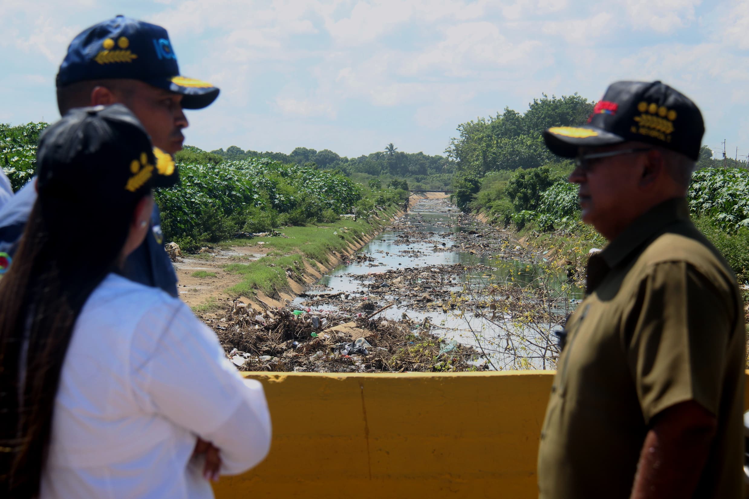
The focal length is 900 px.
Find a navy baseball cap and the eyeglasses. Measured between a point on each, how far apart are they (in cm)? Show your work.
Navy baseball cap: pixel (131, 59), depth ≈ 152.9 cm
Eyeglasses: pixel (609, 154), depth ≈ 148.4 cm
Difference in the image plane ≈ 81.3 cm
Depth difference = 152.9 − 148.4 = 4.5 cm
Distance = √(difference in the image plane² + depth difference²) = √(81.3² + 4.5²) = 81.4 cm
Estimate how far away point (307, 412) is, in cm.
197.7
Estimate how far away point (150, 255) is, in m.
1.51
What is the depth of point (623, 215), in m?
1.49
